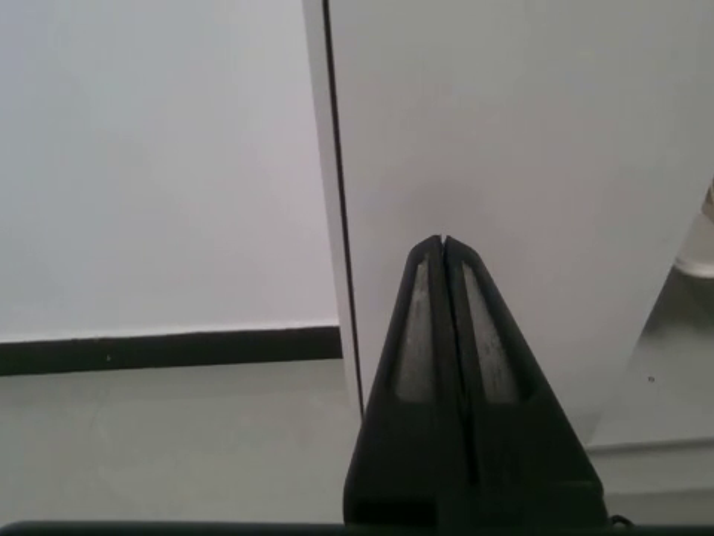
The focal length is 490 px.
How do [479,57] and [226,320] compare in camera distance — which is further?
[226,320]

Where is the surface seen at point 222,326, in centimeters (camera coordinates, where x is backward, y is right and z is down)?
(-86.2, -22.7, 10.1)

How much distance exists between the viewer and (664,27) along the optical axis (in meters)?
0.266

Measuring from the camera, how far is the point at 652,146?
0.313 meters

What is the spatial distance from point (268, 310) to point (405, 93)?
1.991 feet

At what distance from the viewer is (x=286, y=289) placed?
2.671 feet

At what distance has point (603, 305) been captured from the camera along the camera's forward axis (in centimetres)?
40.9

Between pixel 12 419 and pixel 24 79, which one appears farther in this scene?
pixel 12 419

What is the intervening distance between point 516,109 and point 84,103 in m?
0.549

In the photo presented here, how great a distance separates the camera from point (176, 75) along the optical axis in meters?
0.602

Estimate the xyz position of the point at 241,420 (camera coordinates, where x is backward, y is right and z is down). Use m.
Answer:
(-0.816, -0.185, 0.249)

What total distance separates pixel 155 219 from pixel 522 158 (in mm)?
573

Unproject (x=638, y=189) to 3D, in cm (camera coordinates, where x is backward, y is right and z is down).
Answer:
(-33.4, 20.3, -5.6)

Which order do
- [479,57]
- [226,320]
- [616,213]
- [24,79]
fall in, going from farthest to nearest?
[226,320] > [24,79] > [616,213] > [479,57]

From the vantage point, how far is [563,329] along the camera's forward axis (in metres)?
0.428

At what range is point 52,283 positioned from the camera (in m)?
0.807

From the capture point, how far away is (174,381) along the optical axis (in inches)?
34.73

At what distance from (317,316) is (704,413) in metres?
0.588

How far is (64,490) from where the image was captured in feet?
2.502

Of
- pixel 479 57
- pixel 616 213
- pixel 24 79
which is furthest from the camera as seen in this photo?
pixel 24 79

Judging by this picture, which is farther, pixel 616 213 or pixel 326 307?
pixel 326 307

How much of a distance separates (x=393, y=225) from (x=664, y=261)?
0.747 feet

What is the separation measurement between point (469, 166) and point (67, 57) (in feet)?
1.690
